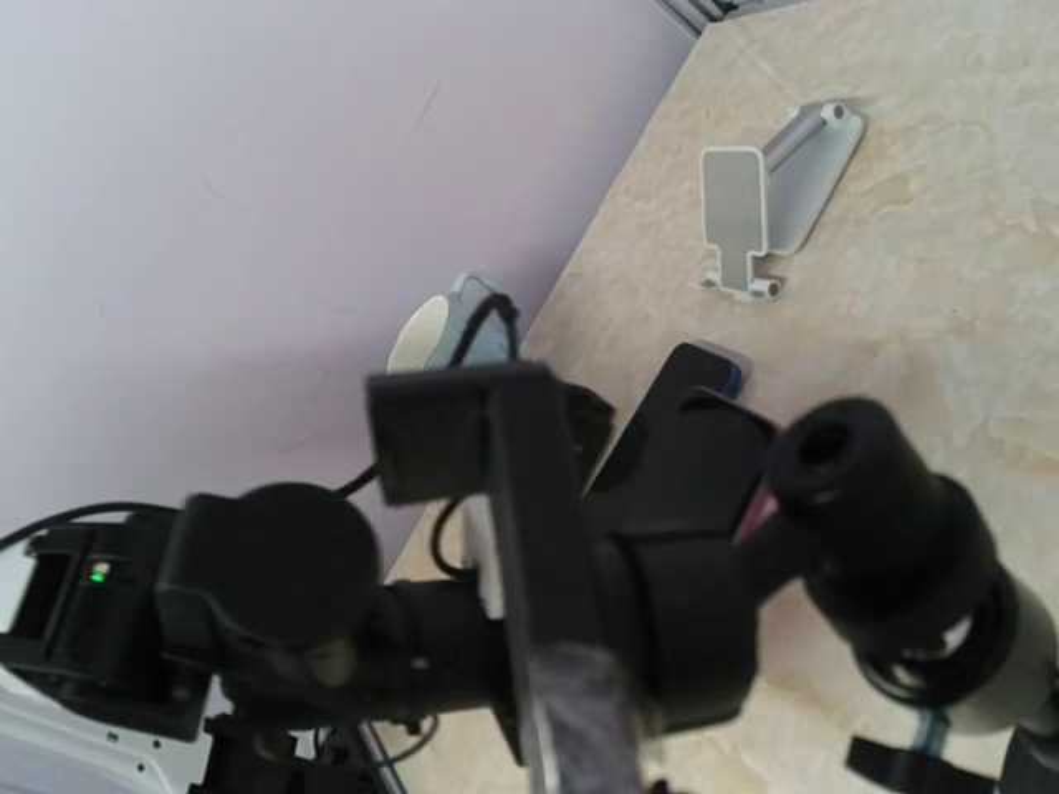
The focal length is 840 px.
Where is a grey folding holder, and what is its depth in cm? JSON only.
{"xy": [758, 210], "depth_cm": 50.5}
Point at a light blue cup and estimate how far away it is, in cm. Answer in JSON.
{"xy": [427, 339], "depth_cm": 67.7}
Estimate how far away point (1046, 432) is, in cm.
33.4
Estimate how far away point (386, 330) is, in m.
0.77
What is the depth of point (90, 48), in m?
0.60
